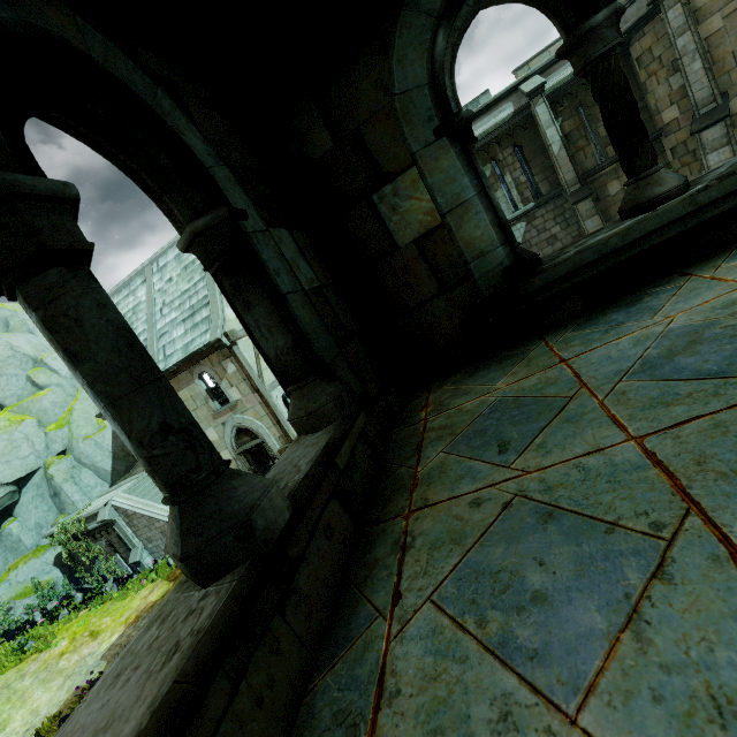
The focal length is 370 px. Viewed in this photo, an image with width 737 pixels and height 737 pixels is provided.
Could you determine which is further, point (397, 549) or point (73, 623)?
point (73, 623)

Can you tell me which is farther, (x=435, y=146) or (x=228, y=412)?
(x=228, y=412)

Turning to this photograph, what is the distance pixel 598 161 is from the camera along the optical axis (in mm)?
15055

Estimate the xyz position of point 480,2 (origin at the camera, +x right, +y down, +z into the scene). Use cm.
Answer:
(69, -224, 226)

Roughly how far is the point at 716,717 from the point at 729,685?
0.20 feet

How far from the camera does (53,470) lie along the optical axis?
20969mm

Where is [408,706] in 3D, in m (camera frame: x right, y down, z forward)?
(0.09, 0.79, 0.86)

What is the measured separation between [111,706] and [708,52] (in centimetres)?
1979

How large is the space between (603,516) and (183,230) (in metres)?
2.03

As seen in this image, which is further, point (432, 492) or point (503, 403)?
point (503, 403)

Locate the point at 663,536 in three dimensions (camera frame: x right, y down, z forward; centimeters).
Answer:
(72, 41, 90)

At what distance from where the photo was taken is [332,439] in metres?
1.71

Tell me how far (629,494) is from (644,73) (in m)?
19.5

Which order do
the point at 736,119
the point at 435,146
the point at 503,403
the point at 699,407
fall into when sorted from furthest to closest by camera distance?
the point at 736,119 → the point at 435,146 → the point at 503,403 → the point at 699,407

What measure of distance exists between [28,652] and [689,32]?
31.9m

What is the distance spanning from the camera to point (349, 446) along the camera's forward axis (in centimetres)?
187

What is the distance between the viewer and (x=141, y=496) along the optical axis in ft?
58.2

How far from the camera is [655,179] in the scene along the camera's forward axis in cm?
229

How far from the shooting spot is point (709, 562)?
80cm

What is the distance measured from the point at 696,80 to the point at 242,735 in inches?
764

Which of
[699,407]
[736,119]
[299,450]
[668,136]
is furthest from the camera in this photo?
[668,136]

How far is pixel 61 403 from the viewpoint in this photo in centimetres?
2328

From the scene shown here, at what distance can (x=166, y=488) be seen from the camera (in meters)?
1.09
